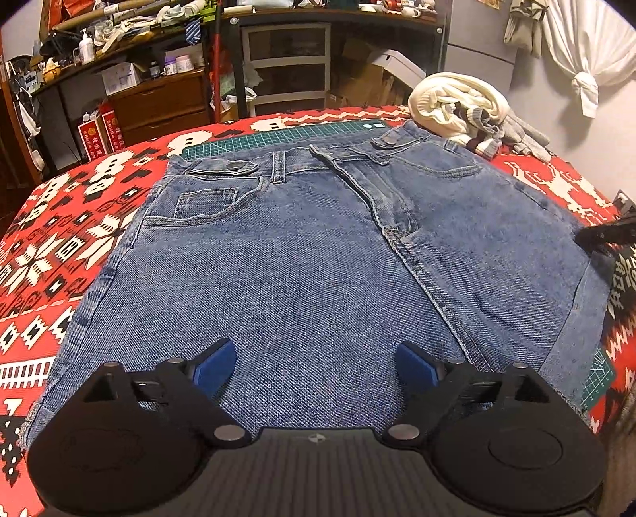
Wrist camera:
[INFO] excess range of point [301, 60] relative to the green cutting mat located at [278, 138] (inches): 35
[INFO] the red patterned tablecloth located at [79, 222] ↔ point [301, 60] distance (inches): 58
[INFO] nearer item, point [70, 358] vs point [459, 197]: point [70, 358]
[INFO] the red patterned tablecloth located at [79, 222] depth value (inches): 10
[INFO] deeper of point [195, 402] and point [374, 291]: point [374, 291]
